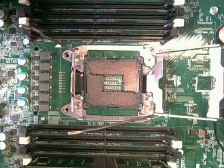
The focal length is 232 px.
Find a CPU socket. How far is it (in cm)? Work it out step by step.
Pixel: (110, 84)
Opposite edges: (71, 83), (158, 83)
Size in pixels = 158 - 71 = 87 px
Actual size ≈ 8.6 cm
Depth = focal length × actual size / size in pixels = 232 × 8.6 / 87 = 22.9 cm
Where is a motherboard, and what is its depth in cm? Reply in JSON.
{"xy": [193, 155], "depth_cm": 23.4}
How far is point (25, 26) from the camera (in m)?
0.222
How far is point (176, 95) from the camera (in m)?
0.233
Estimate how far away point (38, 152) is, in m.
0.236
